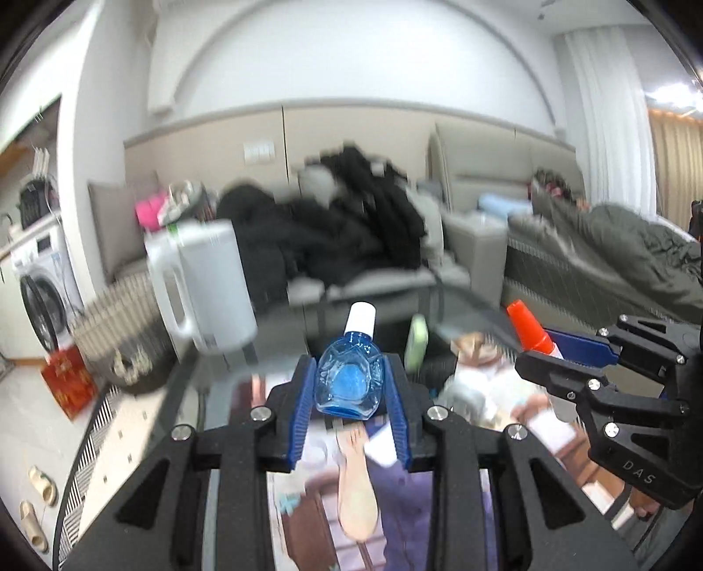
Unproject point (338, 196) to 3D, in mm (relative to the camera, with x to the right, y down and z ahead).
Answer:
(-45, -382, 1039)

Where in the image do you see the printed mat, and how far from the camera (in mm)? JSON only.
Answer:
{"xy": [396, 518], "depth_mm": 183}

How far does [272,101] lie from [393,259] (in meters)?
1.13

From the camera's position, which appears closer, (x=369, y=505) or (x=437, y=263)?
(x=369, y=505)

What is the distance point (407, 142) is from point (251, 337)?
1456mm

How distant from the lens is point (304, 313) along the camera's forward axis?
60.1 centimetres

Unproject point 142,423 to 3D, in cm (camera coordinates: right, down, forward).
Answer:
(-79.4, 50.3, 71.0)

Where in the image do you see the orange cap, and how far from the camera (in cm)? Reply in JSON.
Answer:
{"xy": [525, 325], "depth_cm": 15.1}

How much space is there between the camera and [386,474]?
0.23 metres

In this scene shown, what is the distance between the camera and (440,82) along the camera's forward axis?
1.33 m

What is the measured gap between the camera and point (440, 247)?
41.87 inches

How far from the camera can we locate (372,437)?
0.28m

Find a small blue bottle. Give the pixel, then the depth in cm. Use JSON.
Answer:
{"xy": [348, 382], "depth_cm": 10.2}

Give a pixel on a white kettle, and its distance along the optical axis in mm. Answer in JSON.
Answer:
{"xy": [202, 286], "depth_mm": 417}

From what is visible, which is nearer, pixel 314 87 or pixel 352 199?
pixel 352 199

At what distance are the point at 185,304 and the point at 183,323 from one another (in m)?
0.04

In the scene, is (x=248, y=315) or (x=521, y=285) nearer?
(x=248, y=315)

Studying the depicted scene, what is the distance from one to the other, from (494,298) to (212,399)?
111.3cm

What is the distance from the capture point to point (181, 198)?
1082 mm

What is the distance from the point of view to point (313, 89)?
1.21 m

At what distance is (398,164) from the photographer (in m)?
1.47
